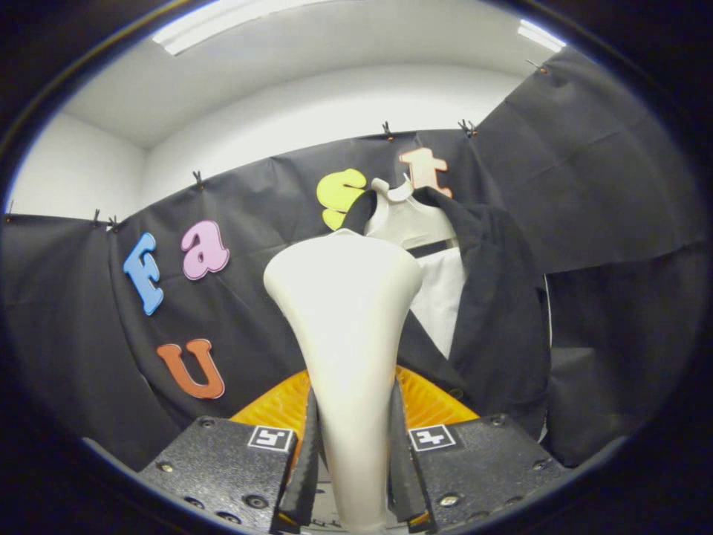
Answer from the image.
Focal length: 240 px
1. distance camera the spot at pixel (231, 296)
Its depth is about 73.5 cm.
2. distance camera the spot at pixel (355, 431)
Its depth is about 9.0 cm.
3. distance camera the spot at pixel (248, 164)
Its depth is about 78.2 cm.
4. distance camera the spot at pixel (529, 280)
Its depth is about 30.2 cm.
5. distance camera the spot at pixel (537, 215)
Its depth is about 61.6 cm.
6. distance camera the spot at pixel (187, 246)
Its depth is about 73.0 cm.
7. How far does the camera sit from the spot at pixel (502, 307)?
The spot at pixel (502, 307) sits about 29.1 cm away.
